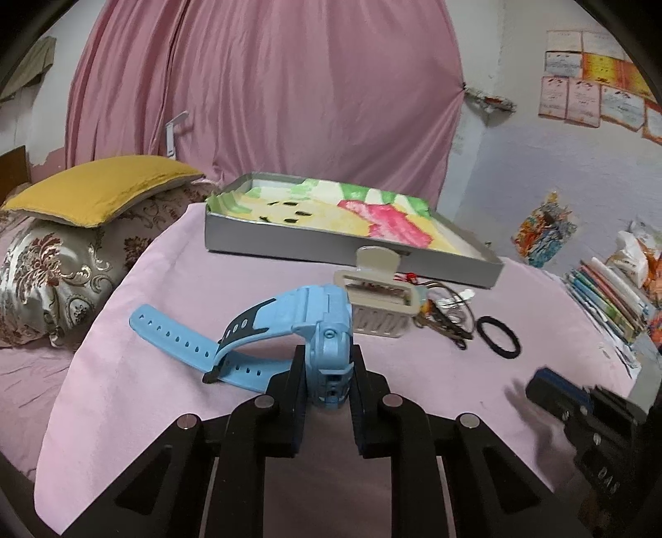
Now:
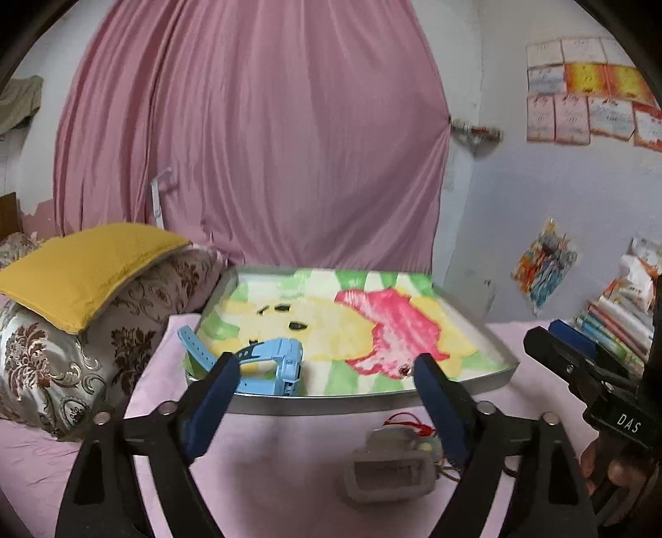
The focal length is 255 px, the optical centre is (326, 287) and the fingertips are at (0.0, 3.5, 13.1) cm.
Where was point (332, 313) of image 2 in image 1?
[334, 211]
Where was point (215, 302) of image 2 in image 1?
[232, 189]
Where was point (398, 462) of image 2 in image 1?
[383, 285]
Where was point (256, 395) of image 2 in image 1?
[264, 224]
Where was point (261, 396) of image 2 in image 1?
[268, 225]
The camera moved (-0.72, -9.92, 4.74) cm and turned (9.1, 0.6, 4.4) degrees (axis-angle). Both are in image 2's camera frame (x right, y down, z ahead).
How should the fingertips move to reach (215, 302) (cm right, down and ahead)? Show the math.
Same point in image 1: (232, 189)
Lens distortion: too large to triangulate
Estimated depth ≈ 32.9 cm
Right of the camera ≈ -15.4 cm
Down from the camera ≈ 2.0 cm
From the fingertips = (right, down, depth) − fingertips = (-15.4, 2.0, 32.9) − (0.0, 3.5, 13.1) = (-15.4, -1.5, 19.8) cm
Between the fingers? no
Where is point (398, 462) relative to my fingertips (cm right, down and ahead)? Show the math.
Same point in image 1: (383, 285)
Lens distortion: too large to triangulate
Estimated depth ≈ 14.6 cm
Right of the camera ≈ 5.1 cm
Down from the camera ≈ 12.5 cm
From the fingertips = (right, down, depth) − fingertips = (5.1, 12.5, 14.6) − (0.0, 3.5, 13.1) = (5.1, 9.0, 1.5) cm
Between the fingers? no
